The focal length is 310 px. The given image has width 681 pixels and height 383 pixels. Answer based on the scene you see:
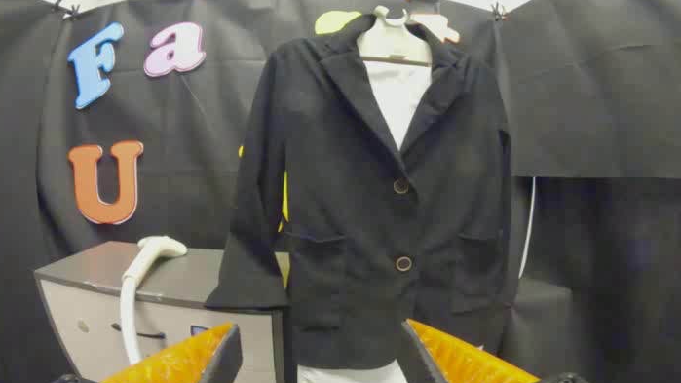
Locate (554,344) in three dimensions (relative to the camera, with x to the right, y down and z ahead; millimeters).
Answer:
(734, 571, 736)

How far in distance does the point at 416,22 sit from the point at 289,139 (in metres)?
0.382

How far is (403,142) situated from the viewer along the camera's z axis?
0.461 m

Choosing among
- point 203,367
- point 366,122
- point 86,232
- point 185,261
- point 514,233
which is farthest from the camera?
point 514,233

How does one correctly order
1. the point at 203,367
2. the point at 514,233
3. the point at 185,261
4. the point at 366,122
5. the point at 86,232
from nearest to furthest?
the point at 203,367 → the point at 366,122 → the point at 185,261 → the point at 86,232 → the point at 514,233

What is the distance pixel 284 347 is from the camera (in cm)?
45.3

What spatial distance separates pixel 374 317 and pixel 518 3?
53.29 inches

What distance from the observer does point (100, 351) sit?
379 millimetres

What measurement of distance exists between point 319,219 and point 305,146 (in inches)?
4.67

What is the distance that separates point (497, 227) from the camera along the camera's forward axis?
0.455 metres

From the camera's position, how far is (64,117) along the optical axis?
0.708 m

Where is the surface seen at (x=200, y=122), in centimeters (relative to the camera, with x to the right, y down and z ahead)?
(-40.2, -23.4, 82.5)

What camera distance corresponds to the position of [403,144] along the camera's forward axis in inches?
18.07

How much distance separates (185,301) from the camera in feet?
1.326

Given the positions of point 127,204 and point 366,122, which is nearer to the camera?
point 366,122

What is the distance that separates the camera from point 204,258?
62.3cm

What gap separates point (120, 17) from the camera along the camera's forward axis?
71.4 cm

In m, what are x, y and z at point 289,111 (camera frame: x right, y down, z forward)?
(-0.073, -0.136, 0.446)

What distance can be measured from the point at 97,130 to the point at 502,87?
1421 mm

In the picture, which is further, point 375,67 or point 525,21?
point 525,21

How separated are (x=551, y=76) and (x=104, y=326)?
4.450 feet

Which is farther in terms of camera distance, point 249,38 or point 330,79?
point 249,38

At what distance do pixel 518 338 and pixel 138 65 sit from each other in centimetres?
172.4
